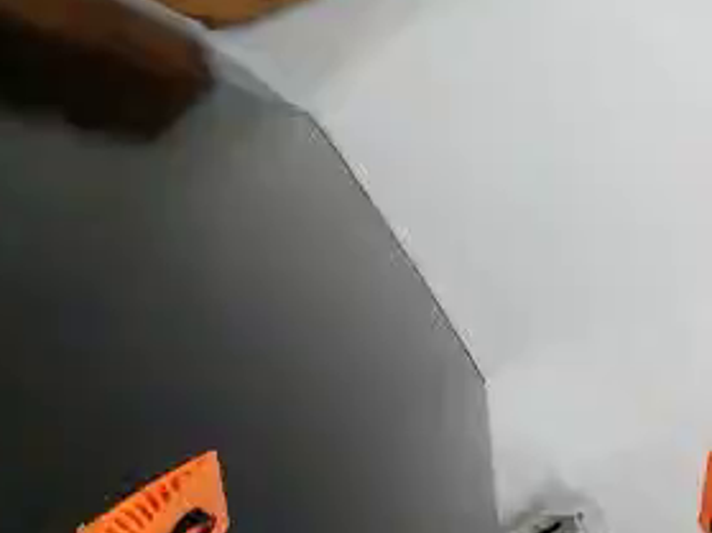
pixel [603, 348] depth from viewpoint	87.8 centimetres
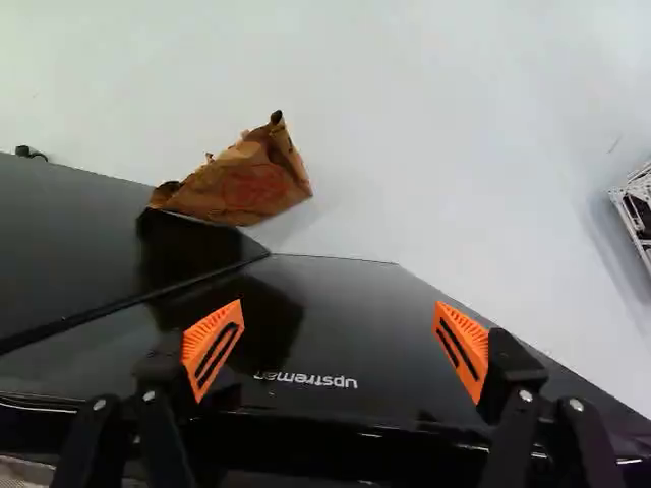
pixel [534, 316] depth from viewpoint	93.0 centimetres
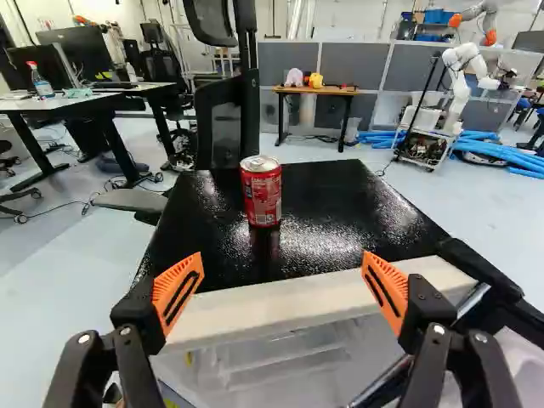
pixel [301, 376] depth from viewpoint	74.6 centimetres
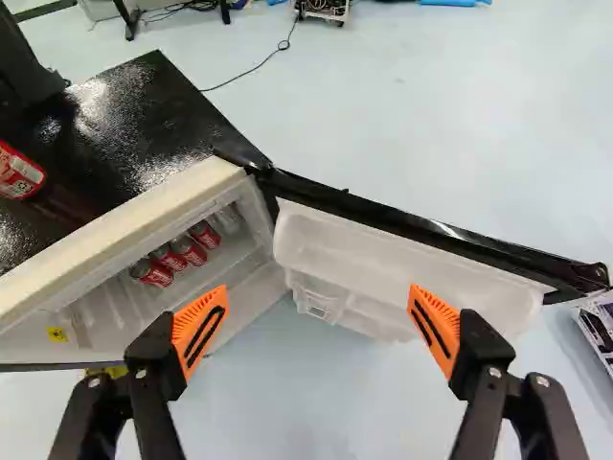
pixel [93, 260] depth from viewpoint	27.6 centimetres
